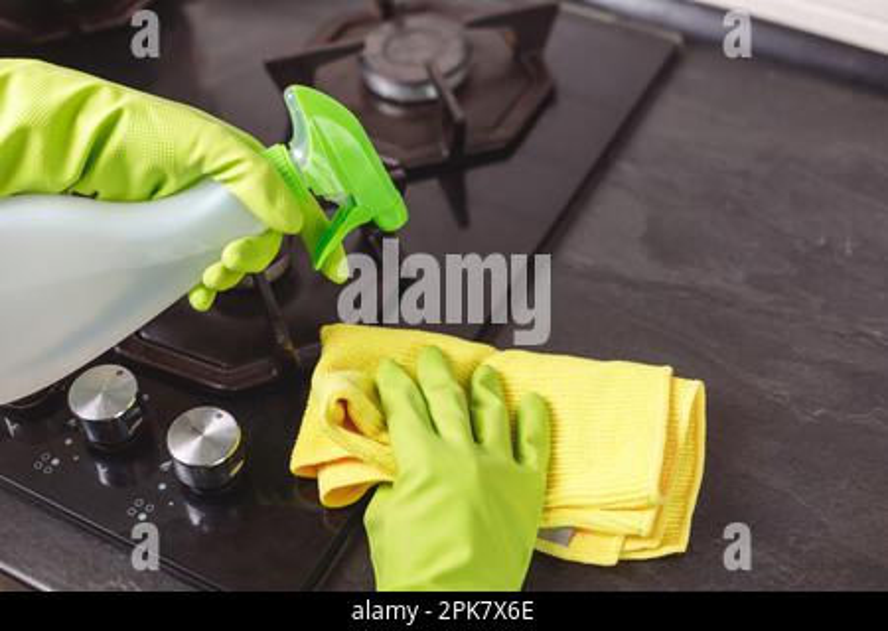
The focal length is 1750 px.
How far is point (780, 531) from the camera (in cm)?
110.8
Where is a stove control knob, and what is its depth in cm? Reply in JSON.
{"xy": [107, 405], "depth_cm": 112.0}
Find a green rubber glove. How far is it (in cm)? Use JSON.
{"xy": [456, 482], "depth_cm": 106.0}
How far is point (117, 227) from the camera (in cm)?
108.4
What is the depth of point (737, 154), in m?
1.33
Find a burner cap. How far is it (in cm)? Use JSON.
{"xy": [413, 56], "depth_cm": 134.0}
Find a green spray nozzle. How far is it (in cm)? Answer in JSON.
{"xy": [340, 168], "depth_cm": 109.9}
